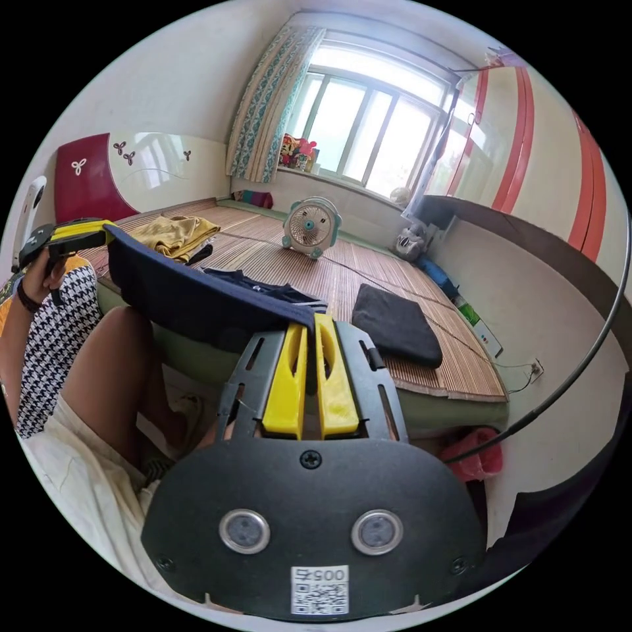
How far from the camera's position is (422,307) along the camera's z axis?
3.125ft

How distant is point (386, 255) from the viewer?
1638 mm

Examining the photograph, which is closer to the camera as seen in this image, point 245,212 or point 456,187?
point 456,187

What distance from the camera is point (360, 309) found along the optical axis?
66.2cm

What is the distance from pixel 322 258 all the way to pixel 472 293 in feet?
4.238

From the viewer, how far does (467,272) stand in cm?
130.6

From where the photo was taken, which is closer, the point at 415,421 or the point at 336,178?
the point at 415,421

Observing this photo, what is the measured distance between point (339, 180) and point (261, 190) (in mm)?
874

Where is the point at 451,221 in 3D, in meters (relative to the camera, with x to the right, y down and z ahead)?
(1.424, -1.053, 1.497)

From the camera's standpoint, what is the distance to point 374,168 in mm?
1700

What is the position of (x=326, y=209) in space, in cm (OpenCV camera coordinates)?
(4.3, -60.6, 90.2)

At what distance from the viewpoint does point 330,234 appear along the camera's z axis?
37.16 inches

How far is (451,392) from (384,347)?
32.2cm

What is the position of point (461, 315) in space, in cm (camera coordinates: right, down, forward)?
(103.8, -3.7, 110.0)

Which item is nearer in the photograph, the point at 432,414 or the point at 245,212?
the point at 432,414

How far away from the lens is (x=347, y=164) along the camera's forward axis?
5.604ft

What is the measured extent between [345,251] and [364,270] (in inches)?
11.83

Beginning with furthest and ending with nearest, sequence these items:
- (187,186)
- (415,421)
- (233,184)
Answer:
(233,184) > (187,186) > (415,421)

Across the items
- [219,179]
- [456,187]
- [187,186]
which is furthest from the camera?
[219,179]

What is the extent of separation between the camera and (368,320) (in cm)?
61.8

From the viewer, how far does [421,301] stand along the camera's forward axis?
1.012 meters

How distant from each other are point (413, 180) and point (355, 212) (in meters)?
0.914

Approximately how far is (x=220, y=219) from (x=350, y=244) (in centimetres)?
112.4
